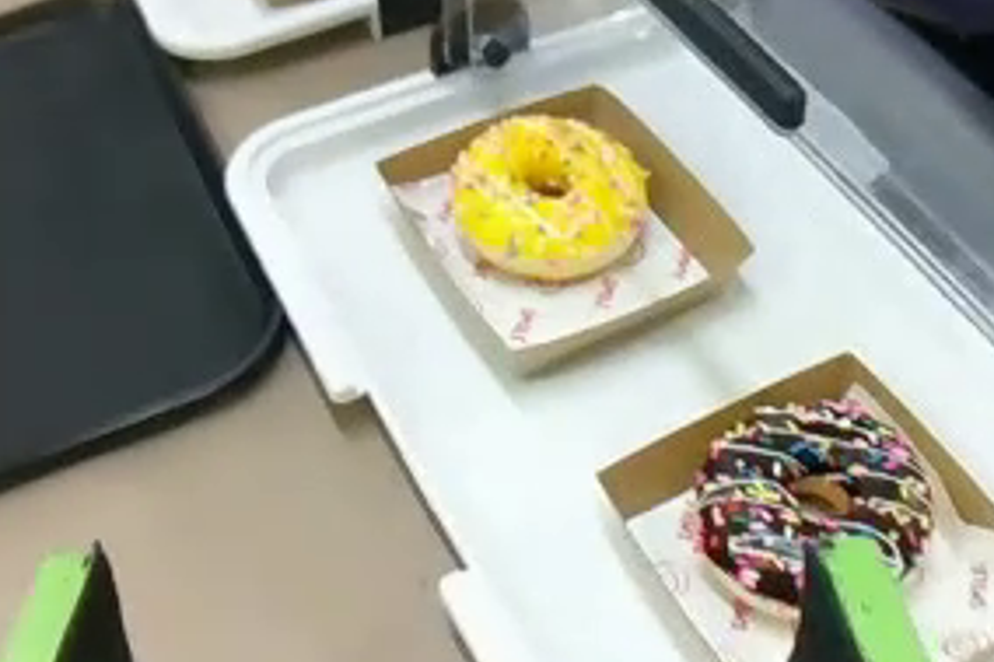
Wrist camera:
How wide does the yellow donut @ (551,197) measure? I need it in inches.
Edge to edge, the yellow donut @ (551,197) spans 3.5 inches.
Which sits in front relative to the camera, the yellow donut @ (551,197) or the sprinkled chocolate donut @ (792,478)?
In this photo, of the yellow donut @ (551,197) and the sprinkled chocolate donut @ (792,478), the one closer to the camera is the sprinkled chocolate donut.
